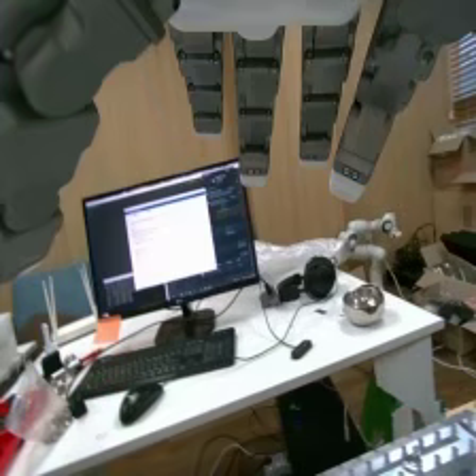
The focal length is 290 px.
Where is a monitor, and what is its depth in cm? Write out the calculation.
Pixel: (179, 241)
Endpoints: (93, 269), (252, 240)
Size in pixels = sqrt((252 - 93)**2 + (269 - 240)**2) = 162 px
Physical size ~ 53.9 cm
Depth = focal length * physical size / size in pixels = 290 * 53.9 / 162 = 96.5 cm
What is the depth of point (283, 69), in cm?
250.6
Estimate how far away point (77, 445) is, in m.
0.619
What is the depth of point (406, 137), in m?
2.913
